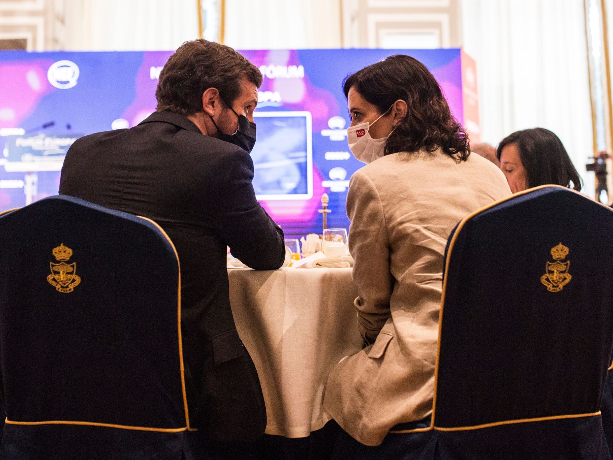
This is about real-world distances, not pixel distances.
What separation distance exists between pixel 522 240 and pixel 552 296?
0.12m

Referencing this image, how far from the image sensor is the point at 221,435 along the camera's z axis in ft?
3.56

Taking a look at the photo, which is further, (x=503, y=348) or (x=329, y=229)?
(x=329, y=229)

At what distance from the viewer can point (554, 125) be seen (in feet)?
18.8

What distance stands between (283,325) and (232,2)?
4.93m

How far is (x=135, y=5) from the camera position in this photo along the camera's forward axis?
18.4 feet

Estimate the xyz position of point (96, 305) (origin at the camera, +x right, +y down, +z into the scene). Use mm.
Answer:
(-371, 133, 998)

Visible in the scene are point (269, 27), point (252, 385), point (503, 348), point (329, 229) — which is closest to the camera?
point (503, 348)

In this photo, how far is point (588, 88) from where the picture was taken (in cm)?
580

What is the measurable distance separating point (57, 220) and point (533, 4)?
6.07 m

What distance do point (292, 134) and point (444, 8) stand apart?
7.37 feet

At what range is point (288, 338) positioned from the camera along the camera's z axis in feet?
4.43

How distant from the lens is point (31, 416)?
1.03 metres

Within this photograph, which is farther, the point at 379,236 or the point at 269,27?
the point at 269,27

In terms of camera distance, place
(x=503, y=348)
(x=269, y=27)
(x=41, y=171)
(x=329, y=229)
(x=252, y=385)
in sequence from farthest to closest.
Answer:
(x=269, y=27), (x=41, y=171), (x=329, y=229), (x=252, y=385), (x=503, y=348)

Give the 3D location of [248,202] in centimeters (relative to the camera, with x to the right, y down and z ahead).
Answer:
(-13, -6, 124)

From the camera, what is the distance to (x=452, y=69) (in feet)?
15.9

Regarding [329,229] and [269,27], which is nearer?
[329,229]

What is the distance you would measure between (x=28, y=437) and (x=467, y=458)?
2.60 feet

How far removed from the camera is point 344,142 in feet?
15.3

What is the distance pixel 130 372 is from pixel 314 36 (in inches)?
203

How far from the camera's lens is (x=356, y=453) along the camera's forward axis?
44.5 inches

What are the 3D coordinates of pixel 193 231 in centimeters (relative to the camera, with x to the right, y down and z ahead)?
(-23, 0, 117)
